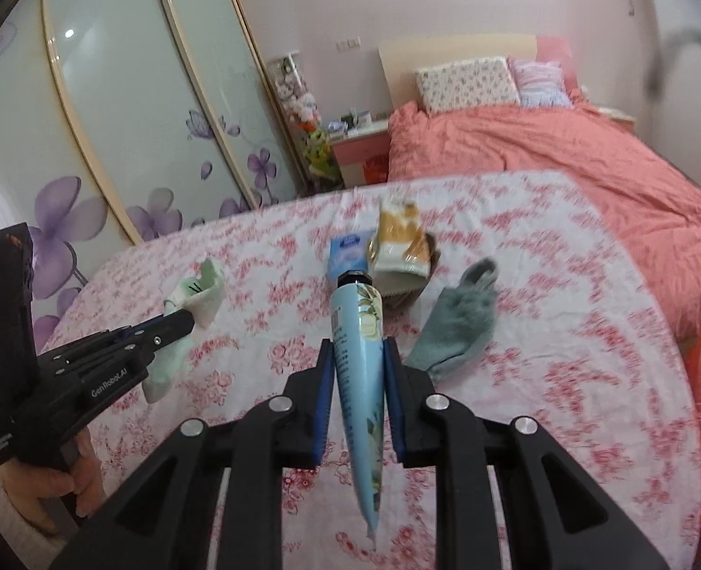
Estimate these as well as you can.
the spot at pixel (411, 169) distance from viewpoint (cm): 109
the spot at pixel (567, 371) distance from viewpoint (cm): 15
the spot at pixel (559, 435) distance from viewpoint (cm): 13
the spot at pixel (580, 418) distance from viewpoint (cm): 13
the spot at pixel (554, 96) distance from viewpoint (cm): 130
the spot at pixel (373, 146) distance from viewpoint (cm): 179
